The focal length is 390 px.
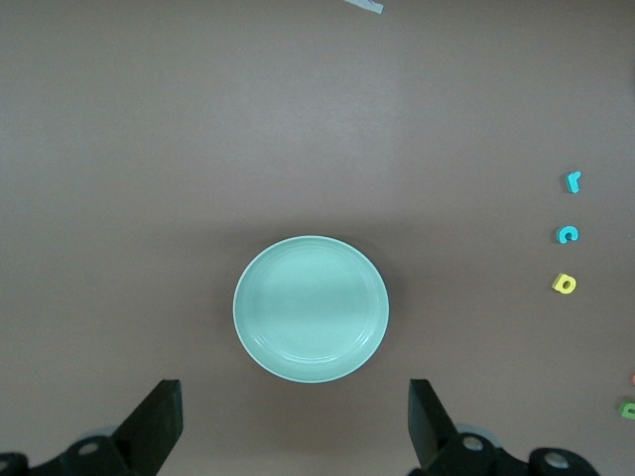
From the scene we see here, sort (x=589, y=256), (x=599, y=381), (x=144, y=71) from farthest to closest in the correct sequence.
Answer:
(x=599, y=381), (x=589, y=256), (x=144, y=71)

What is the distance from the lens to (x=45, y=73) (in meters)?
0.45

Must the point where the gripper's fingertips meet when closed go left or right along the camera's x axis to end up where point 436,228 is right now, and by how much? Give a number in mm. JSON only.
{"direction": "right", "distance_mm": 159}

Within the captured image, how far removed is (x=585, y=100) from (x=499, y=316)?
0.29 meters

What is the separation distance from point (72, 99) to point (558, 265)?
2.120 ft

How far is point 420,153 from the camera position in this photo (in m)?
0.47

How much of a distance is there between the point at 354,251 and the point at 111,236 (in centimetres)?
31.0

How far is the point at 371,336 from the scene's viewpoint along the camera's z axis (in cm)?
50.0

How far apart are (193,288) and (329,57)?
1.099 feet

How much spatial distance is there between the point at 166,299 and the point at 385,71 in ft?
1.31

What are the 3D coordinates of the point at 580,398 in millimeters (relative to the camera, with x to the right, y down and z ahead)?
(370, 222, 542)

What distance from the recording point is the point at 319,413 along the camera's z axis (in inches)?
21.26

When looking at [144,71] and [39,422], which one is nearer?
[144,71]

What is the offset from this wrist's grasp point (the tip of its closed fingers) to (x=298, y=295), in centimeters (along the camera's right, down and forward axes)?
(-1.9, 0.7, 33.9)

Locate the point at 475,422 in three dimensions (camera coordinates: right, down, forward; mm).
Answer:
(222, 259, 547)

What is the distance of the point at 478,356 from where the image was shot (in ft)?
1.73

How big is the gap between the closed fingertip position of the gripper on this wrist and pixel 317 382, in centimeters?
35.7

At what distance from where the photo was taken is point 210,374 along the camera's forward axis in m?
0.53

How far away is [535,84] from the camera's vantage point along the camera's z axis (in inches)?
18.18

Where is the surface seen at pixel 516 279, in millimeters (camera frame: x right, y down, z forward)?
(260, 49, 507)

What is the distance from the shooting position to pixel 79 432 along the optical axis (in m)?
0.54

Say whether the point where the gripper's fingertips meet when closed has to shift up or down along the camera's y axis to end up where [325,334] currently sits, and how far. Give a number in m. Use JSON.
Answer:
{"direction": "down", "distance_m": 0.061}

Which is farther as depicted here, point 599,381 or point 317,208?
point 599,381

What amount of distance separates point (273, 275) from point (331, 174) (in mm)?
149

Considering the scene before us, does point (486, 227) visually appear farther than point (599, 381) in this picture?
No

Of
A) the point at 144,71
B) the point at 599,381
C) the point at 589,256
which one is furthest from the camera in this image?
the point at 599,381

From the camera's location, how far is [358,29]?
448 millimetres
